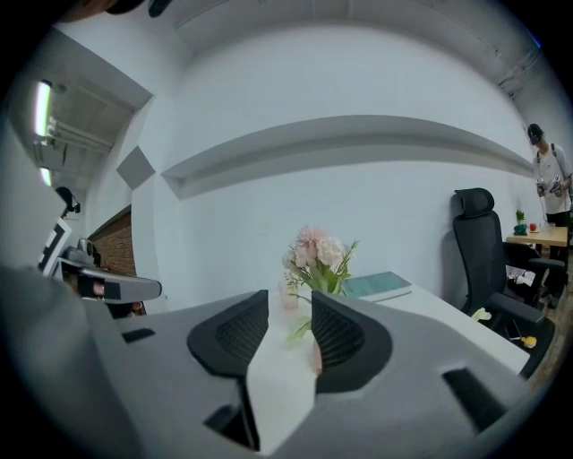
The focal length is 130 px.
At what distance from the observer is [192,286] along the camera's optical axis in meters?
0.742

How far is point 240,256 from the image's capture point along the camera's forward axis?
2.228ft

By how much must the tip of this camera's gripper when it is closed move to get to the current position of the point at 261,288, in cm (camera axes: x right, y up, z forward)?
(-12.8, -26.3, 54.8)

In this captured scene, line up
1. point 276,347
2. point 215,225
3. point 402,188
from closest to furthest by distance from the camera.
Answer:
point 276,347, point 402,188, point 215,225

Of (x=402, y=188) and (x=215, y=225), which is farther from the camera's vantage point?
(x=215, y=225)

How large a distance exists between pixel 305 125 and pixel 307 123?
0.58 inches

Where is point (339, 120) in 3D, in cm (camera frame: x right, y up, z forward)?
(22.4, 46.1, 47.7)

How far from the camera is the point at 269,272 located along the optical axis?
0.649 m

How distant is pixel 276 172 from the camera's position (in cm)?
65.8

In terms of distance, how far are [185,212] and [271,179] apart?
0.612 m

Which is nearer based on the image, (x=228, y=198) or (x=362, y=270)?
(x=362, y=270)

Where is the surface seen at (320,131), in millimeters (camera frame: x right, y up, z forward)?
(156, 452, 554)

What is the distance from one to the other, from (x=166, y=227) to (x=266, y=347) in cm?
83.6

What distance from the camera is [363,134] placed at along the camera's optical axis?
57.2 centimetres

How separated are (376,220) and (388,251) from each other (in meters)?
0.162

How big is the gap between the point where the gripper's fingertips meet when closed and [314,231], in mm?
145

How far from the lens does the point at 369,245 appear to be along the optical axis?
0.571 metres

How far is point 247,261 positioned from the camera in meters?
0.671

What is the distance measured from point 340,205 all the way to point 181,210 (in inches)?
38.32

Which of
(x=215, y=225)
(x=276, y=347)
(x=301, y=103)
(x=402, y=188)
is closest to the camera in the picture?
(x=276, y=347)

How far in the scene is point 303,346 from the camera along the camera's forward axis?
0.897 ft

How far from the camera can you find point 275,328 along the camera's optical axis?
358 mm

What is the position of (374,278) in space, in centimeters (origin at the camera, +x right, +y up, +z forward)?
(37.8, -22.5, 51.1)

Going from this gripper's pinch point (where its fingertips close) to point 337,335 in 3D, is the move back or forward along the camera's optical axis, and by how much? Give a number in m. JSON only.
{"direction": "back", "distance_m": 0.039}

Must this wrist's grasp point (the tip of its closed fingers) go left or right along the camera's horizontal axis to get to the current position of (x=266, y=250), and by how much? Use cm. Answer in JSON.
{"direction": "left", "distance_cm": 10.0}

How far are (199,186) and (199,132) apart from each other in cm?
32.1

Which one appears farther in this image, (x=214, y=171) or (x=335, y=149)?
(x=214, y=171)
